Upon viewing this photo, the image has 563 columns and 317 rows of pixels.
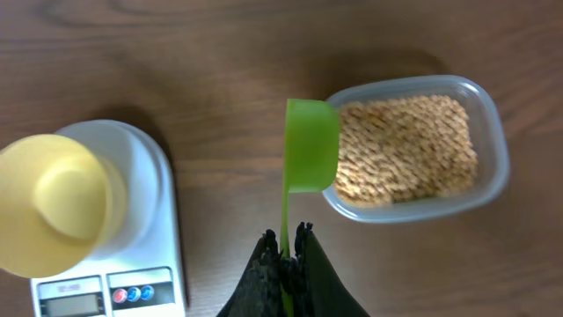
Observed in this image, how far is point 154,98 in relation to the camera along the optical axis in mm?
331

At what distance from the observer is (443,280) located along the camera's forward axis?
0.30 metres

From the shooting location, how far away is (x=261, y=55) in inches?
13.10

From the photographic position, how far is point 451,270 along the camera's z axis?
298 mm

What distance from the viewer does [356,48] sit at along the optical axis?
1.084 ft

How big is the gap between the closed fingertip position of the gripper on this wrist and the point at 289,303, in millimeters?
32

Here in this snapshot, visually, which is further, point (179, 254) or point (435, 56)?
point (435, 56)

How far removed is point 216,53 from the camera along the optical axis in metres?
0.34

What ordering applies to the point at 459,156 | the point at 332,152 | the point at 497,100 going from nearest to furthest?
the point at 332,152 < the point at 459,156 < the point at 497,100

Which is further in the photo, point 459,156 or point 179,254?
point 179,254

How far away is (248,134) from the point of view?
0.32 meters

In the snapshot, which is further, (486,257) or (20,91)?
(20,91)

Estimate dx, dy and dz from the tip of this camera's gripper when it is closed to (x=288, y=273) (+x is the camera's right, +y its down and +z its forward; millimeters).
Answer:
(3, -5, -21)

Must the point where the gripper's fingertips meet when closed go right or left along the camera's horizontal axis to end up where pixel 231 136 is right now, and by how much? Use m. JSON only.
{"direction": "left", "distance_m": 0.053}

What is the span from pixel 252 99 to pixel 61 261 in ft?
0.78

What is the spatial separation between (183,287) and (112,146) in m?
0.16

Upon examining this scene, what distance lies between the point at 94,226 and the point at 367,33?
1.160 ft

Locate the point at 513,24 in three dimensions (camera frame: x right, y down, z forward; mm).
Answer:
(273, -154, 329)

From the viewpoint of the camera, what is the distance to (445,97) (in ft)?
0.87

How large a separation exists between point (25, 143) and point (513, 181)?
0.48 metres

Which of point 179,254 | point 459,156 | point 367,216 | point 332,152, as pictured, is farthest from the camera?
point 179,254

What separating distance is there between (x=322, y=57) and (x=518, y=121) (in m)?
0.23

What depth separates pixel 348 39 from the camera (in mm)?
332

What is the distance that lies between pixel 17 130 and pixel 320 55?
1.197 ft

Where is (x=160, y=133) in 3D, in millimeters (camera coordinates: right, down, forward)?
(-135, -27, 325)

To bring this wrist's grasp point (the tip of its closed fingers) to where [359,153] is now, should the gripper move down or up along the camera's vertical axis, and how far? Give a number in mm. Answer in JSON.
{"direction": "up", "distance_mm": 38}

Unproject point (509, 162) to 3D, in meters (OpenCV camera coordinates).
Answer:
(0.253, 0.006, 0.310)
